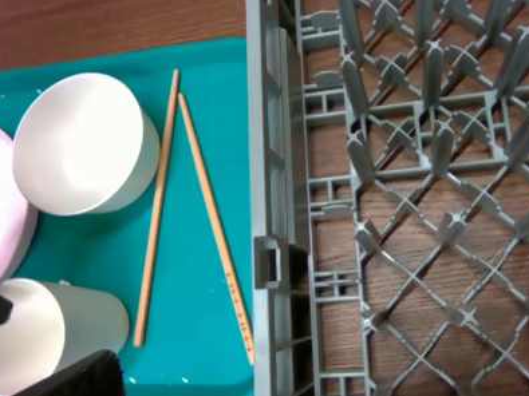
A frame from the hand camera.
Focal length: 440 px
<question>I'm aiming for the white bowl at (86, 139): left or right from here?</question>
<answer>Left, as far as I can tell.</answer>
